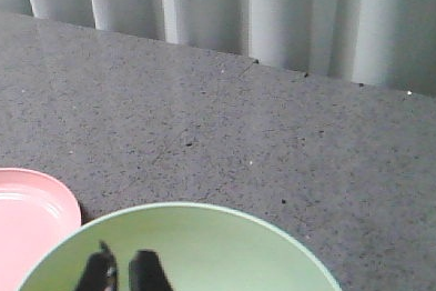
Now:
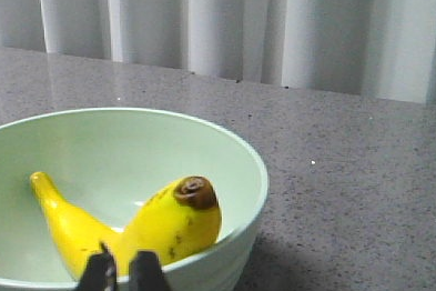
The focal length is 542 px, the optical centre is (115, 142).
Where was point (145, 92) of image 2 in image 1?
[205, 93]
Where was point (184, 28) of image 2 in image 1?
[245, 13]
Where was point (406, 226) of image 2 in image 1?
out of view
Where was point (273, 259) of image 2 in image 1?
out of view
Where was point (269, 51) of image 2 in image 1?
[340, 41]
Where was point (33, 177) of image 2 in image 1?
hidden
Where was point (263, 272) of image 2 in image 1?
out of view
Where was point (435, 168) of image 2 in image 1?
out of view
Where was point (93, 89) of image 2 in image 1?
[150, 88]
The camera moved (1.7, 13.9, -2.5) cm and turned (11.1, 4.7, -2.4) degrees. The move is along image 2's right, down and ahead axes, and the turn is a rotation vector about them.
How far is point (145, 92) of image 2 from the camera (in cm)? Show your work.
Same point in image 1: (205, 93)
Lens distortion: small
With the camera's turn undone = (205, 93) rotated by (-11.1, -4.7, 2.4) degrees = (160, 201)
Shift in y = 201 - 92 = 109 px
Pixels from centre = 201 - 142 = 59 px
Depth = (focal length · move down - pixels from centre · move ahead) / shift = (542 · 13.9 - 59 · (-2.5)) / 109 = (7533.8 - (-147.5)) / 109 = 7681.3 / 109 = 70.5 cm
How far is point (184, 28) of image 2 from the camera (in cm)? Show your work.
Same point in image 1: (245, 13)
Lens distortion: small
With the camera's turn undone = (245, 13) rotated by (-11.1, -4.7, 2.4) degrees = (199, 126)
Shift in y = 126 - 28 = 98 px
Pixels from centre = 126 - 142 = -16 px
Depth = (focal length · move down - pixels from centre · move ahead) / shift = (542 · 13.9 - (-16) · (-2.5)) / 98 = (7533.8 - 40) / 98 = 7493.8 / 98 = 76.5 cm
